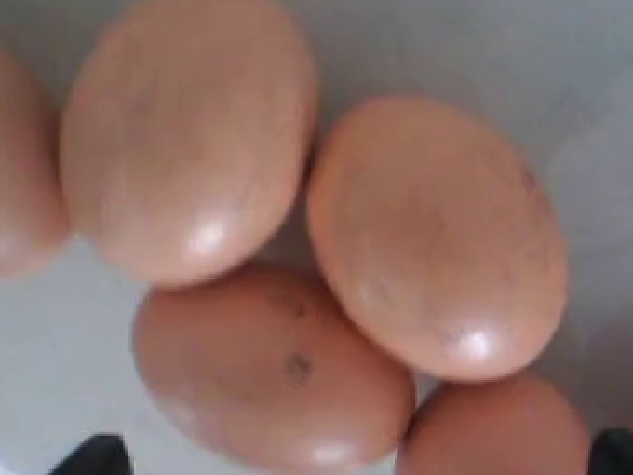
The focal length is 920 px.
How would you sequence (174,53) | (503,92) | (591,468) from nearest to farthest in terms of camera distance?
(591,468)
(174,53)
(503,92)

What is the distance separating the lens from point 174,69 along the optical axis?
142mm

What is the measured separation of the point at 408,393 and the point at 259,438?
3.1cm

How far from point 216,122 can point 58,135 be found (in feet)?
0.13

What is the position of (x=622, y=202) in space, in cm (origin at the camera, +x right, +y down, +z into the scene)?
(6.3, -0.7, 18.8)

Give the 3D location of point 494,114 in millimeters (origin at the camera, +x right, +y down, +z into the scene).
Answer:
(36, -25, 184)

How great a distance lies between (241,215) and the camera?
0.495 feet

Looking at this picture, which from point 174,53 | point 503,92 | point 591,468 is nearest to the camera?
point 591,468

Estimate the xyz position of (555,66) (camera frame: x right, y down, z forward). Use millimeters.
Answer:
(47, -34, 179)

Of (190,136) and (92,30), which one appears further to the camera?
(92,30)

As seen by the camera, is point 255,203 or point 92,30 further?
point 92,30

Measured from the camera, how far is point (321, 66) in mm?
185

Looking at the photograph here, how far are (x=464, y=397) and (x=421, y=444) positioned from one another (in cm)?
1.2

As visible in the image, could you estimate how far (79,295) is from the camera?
216mm

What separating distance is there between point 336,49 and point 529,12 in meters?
0.04

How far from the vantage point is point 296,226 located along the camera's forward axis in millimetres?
177

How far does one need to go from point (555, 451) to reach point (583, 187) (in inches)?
2.17

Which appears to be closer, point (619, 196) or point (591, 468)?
point (591, 468)

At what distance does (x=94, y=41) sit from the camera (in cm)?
18.9

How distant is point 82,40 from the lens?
0.19 m

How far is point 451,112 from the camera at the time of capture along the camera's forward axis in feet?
0.50

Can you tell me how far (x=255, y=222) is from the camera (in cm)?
15.4

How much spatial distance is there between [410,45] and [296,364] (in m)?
0.07
